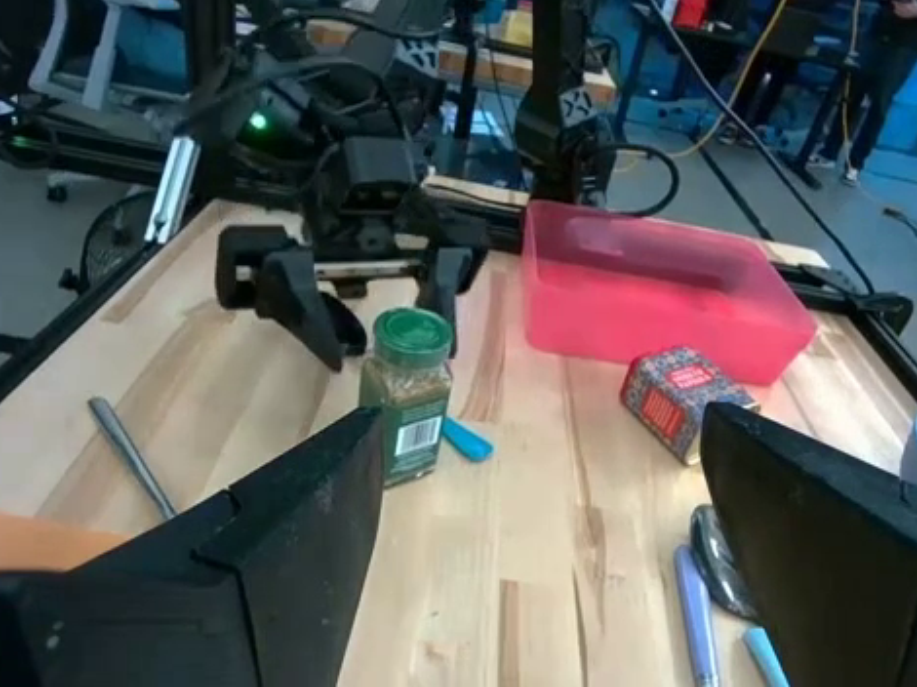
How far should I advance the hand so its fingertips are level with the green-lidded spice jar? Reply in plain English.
21.9cm more.
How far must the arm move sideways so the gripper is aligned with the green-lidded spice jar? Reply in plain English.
Maybe 6.0cm left.
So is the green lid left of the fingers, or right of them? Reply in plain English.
The answer is left.
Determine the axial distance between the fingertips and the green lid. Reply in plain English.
Around 23.2cm forward.
